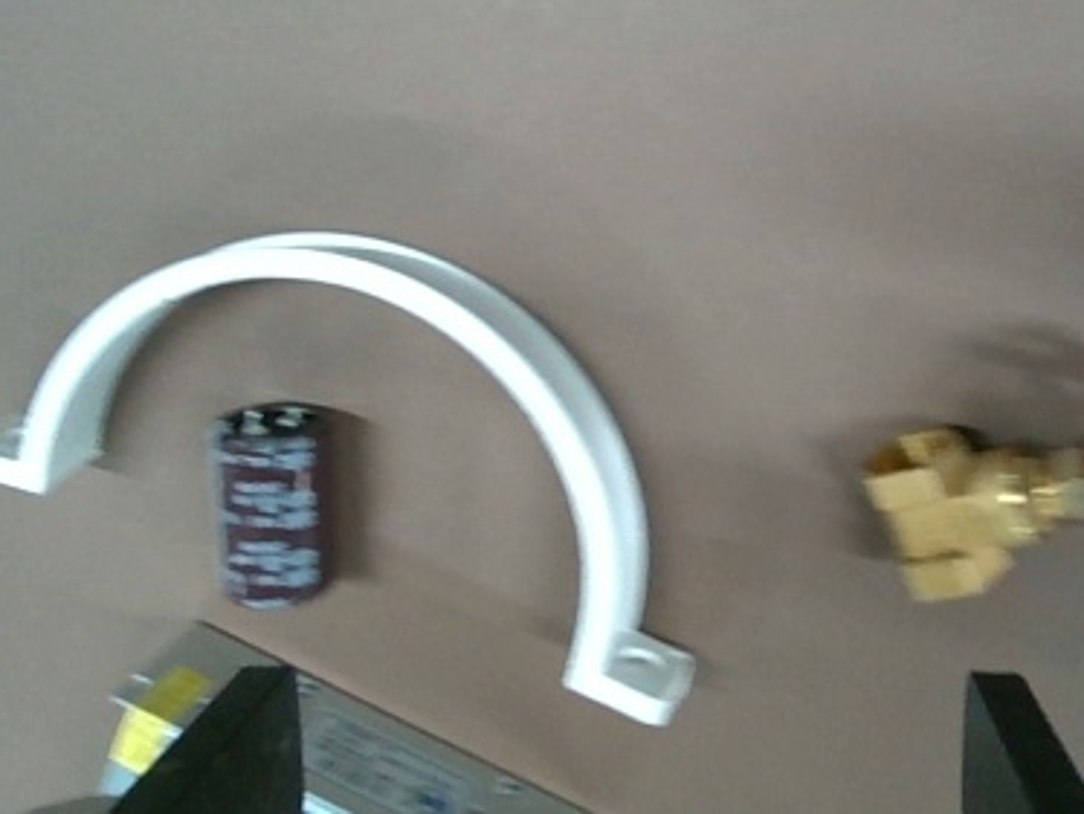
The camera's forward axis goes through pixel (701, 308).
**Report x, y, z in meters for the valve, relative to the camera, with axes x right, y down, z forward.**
(0.076, 0.045, 0.252)

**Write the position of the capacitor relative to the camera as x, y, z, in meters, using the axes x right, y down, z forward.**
(-0.107, 0.050, 0.280)

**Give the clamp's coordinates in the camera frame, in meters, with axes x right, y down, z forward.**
(-0.039, 0.015, 0.265)

